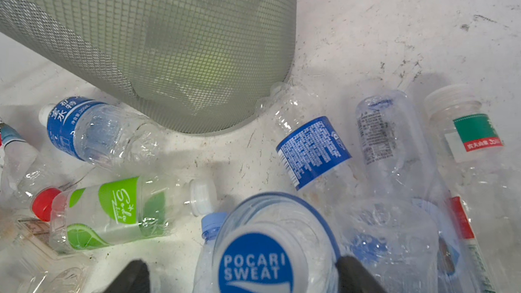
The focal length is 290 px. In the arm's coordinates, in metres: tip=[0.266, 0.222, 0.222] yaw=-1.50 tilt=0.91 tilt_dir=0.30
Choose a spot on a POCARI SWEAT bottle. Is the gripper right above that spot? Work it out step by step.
POCARI SWEAT bottle: pixel (256, 277)
Going straight down, the gripper lands at: (236, 272)
Error right in the image ~ 0.006 m
Error up in the image ~ 0.000 m
Image right, in the arm's axes = (cos(yaw), sin(yaw)) = (cos(-1.50), sin(-1.50)) = (0.071, -0.997)
Image up, in the arm's axes = (-sin(yaw), cos(yaw)) = (0.997, 0.071)
Move = error right * image right + error up * image up = 0.006 * (0.071, -0.997) + 0.000 * (0.997, 0.071) = (0.000, -0.006) m
New position = tip + move = (0.266, 0.222) + (0.000, -0.006) = (0.266, 0.216) m
Length of the move = sqrt(0.000**2 + (-0.006)**2) = 0.006 m
Lined up (within 0.02 m)? 0.006 < 0.02, so yes
